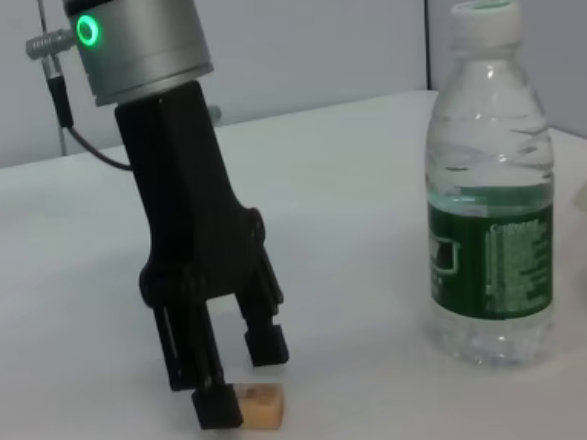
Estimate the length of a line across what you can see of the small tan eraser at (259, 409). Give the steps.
True size ≈ 2.1 cm
Edges: (259, 384), (259, 430)
Size in the image = 430 - 384 = 46 px
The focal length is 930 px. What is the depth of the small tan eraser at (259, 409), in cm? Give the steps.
Depth = focal length × true size / size in the image = 930 × 2.1 / 46 = 42.5 cm
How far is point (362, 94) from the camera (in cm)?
100.5
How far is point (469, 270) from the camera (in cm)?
45.2
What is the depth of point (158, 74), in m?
0.390
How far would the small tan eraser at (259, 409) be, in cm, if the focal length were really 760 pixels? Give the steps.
Depth = focal length × true size / size in the image = 760 × 2.1 / 46 = 34.7 cm
